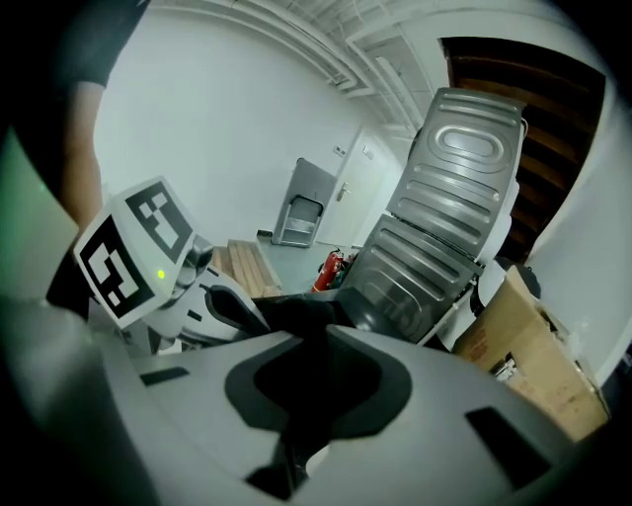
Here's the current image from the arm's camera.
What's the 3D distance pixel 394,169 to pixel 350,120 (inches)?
It comes to 62.6 inches.

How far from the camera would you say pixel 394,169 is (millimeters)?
That's 2789 millimeters.

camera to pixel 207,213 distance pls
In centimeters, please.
I'd estimate 139.5 centimeters.

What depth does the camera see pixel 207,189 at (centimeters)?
Roughly 128.0 centimeters.

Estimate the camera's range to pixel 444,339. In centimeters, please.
84.3 centimeters from the camera.

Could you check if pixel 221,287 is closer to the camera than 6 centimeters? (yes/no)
no

